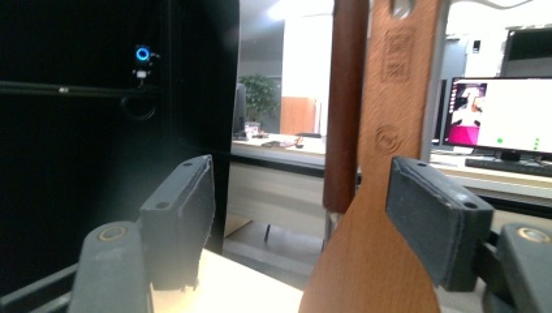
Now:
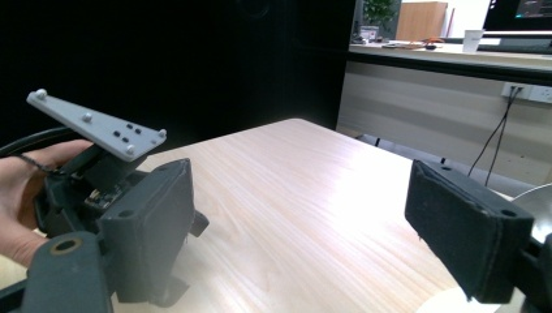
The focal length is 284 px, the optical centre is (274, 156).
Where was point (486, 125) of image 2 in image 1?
hidden
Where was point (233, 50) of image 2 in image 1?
[116, 150]
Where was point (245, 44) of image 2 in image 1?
[130, 144]
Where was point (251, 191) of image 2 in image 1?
out of view
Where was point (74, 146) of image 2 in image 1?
out of view
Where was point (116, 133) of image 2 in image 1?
moved
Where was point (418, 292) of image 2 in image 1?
out of view
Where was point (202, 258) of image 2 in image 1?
out of view
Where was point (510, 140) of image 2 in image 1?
hidden
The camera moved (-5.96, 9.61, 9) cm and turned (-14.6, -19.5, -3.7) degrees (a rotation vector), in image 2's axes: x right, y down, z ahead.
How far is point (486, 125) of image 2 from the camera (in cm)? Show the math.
Same point in image 1: hidden, so can't triangulate
Depth by eye ≈ 121.9 cm
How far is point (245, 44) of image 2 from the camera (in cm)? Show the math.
Same point in image 1: (130, 144)
Lens distortion: small
Corrected for the turn = (130, 144) rotated by (14.6, 19.5, 3.7) degrees = (237, 68)
Parallax in y = 68 - 44 = 24 px
Pixels from centre = 68 - 156 = -88 px
Depth = (focal length × move down - pixels from centre × move ahead) / parallax = (284 × 9.61 - (-88) × 9) / 24 = (2729.24 - (-792)) / 24 = 3521.24 / 24 = 146.7 cm
